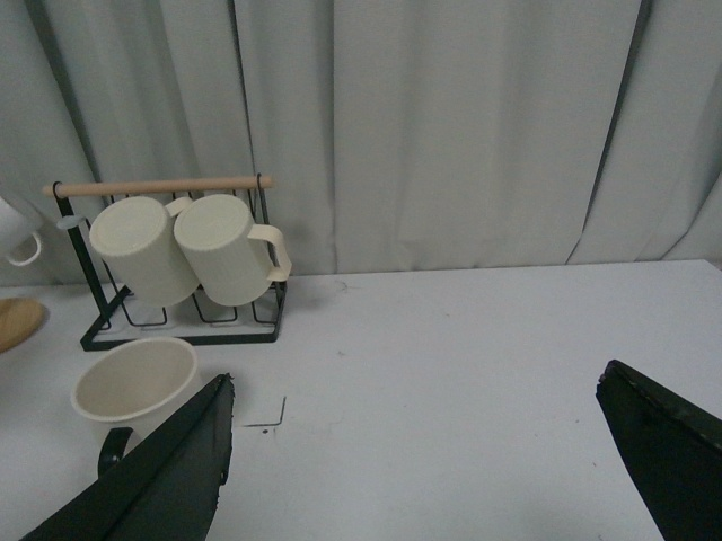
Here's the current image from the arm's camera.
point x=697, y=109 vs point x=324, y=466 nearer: point x=324, y=466
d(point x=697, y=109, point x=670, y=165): 6.8 cm
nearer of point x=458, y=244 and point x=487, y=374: point x=487, y=374
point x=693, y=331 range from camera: 52.5 cm
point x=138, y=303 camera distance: 57.3 cm
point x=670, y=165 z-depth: 55.7 cm
